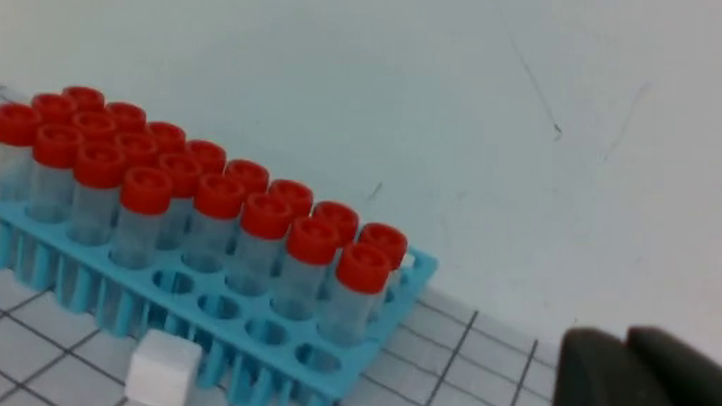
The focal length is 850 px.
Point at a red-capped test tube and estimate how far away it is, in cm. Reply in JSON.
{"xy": [146, 191], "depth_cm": 46.4}
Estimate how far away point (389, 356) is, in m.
0.560
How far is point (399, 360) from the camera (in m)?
0.558
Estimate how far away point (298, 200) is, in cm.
50.2
